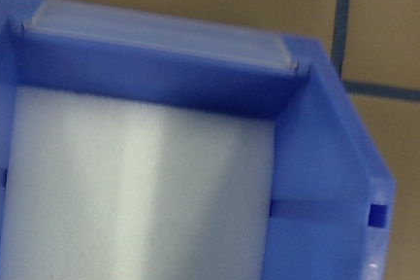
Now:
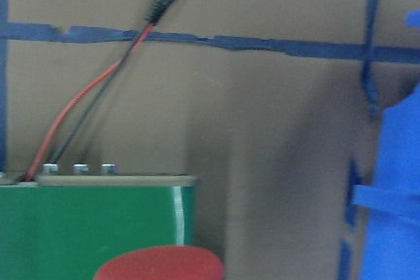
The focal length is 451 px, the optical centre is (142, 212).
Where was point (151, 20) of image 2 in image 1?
out of view
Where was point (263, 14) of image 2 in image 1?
out of view
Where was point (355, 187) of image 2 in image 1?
out of view
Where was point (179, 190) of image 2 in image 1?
out of view
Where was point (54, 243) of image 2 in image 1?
out of view
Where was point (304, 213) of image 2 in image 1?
out of view
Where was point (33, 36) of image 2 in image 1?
out of view
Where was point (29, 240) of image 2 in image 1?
out of view
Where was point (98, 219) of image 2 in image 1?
out of view
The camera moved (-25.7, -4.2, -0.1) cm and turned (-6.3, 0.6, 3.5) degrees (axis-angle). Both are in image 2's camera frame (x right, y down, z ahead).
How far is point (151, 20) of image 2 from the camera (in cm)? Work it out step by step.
Match in image 1: out of view, so can't triangulate
Depth ~ 28.1 cm
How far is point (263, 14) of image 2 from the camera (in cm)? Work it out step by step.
Match in image 1: out of view, so can't triangulate
Depth ~ 29.0 cm
